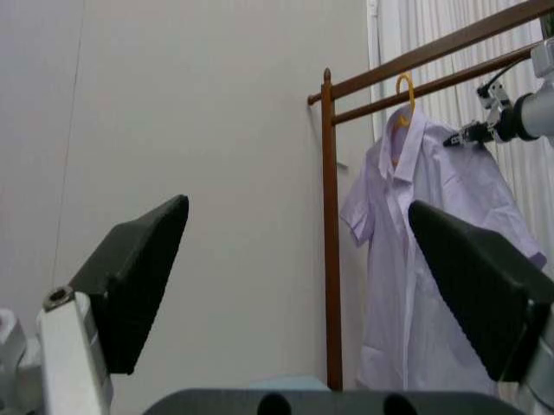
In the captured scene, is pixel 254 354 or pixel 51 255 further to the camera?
pixel 254 354

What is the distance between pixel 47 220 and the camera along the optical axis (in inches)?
19.92

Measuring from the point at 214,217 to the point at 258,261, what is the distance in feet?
0.54

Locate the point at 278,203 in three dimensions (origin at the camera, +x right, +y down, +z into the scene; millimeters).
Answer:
(10, -13, 893)

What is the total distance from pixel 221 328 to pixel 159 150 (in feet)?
1.18

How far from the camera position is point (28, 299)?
1.554 ft

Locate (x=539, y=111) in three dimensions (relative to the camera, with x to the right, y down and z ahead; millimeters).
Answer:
(499, -138, 525)

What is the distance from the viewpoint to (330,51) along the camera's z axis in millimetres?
1169

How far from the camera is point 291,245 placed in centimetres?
90.0

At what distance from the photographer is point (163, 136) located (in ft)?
2.21

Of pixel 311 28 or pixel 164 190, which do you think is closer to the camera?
pixel 164 190

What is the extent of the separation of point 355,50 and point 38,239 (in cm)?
128.2

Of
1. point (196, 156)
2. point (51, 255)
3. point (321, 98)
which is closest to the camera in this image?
point (51, 255)

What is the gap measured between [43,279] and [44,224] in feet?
0.24

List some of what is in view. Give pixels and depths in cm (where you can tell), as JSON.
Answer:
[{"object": "shirt", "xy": [415, 260]}, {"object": "rack post", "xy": [329, 216], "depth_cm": 98.7}, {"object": "hanger", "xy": [404, 91]}]

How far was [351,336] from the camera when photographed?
105.4cm

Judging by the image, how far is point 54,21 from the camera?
0.55 meters

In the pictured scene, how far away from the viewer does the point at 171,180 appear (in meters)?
0.67
